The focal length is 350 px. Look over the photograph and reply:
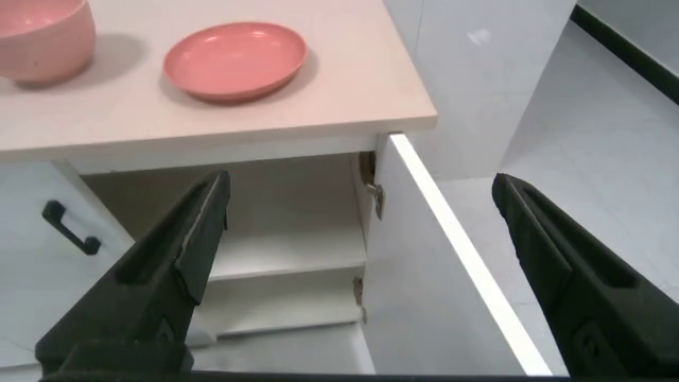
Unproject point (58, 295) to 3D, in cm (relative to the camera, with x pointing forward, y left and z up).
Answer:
(59.5, 48.2, -18.1)

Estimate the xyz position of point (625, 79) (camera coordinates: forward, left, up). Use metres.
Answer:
(1.673, -1.399, 0.545)

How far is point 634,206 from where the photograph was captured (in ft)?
4.04

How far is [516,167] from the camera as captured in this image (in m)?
1.35

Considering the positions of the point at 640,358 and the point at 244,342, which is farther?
the point at 244,342

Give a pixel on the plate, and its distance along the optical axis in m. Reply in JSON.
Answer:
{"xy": [234, 61], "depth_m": 0.433}

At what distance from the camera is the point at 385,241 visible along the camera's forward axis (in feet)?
1.59

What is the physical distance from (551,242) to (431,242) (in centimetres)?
24.2

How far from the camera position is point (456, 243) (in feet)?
0.95

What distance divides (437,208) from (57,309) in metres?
0.72

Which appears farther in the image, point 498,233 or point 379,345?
point 498,233

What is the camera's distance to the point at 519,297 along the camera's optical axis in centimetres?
101.9

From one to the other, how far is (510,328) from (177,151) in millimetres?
331

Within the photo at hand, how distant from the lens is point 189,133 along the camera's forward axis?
1.114 ft

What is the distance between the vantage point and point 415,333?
43.7 cm

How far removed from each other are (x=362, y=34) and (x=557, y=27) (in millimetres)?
692

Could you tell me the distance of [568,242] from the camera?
0.293 ft

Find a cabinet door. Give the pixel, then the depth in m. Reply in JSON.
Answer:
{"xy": [462, 264], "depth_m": 0.279}

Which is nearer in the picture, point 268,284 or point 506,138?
point 268,284
